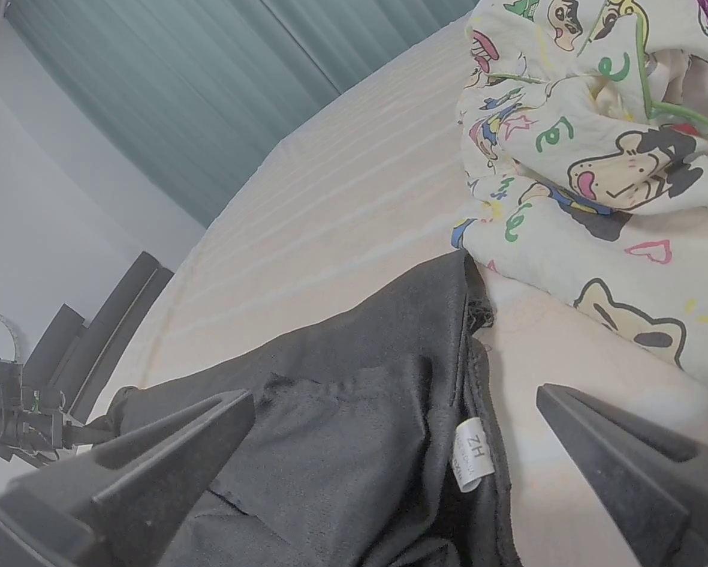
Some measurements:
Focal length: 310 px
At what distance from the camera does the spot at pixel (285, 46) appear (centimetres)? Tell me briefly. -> About 126.5 cm.
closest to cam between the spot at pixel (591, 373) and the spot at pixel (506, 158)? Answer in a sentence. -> The spot at pixel (591, 373) is closer to the camera.
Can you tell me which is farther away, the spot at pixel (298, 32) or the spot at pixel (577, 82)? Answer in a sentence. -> The spot at pixel (298, 32) lies farther out.
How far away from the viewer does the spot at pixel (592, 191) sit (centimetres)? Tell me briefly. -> About 10.3 cm.
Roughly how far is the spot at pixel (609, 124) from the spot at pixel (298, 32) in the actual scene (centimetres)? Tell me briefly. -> ~163.4 cm
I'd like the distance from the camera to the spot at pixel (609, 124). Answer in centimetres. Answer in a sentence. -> The spot at pixel (609, 124) sits about 8.4 cm away.
